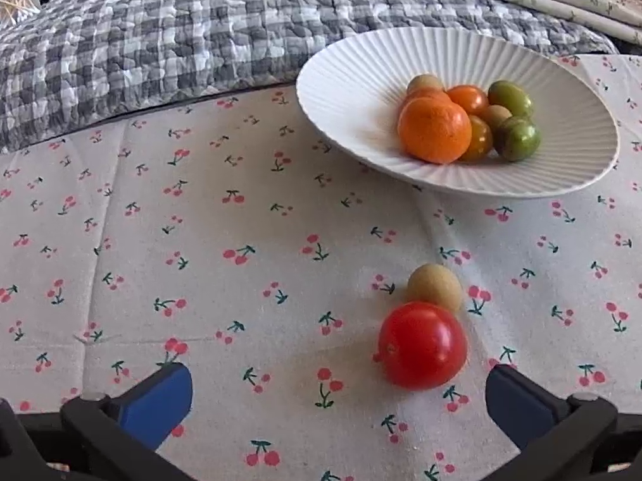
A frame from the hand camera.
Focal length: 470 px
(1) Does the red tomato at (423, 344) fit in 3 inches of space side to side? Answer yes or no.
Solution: yes
